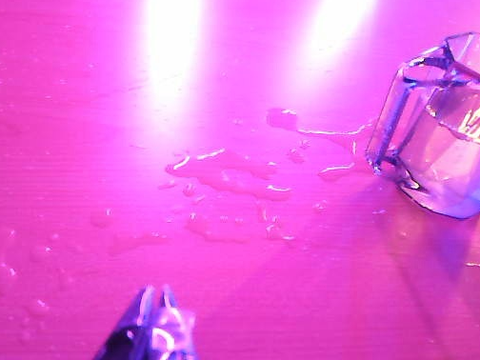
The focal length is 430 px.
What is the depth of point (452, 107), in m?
0.252
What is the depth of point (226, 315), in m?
0.220
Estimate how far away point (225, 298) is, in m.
0.228
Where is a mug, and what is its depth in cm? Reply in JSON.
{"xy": [431, 143], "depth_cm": 27.3}
